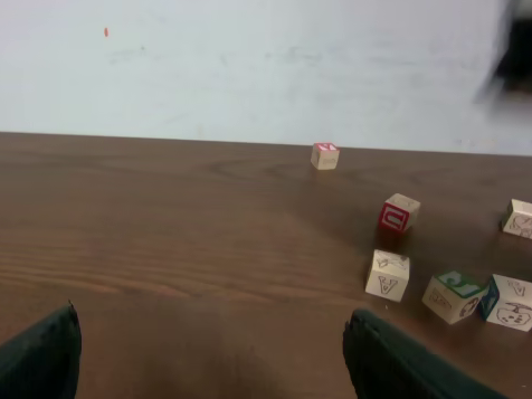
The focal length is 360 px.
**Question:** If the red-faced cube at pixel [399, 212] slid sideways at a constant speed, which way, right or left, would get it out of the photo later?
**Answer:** left

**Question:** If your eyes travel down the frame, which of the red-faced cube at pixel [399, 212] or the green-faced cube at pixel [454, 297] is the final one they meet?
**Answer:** the green-faced cube

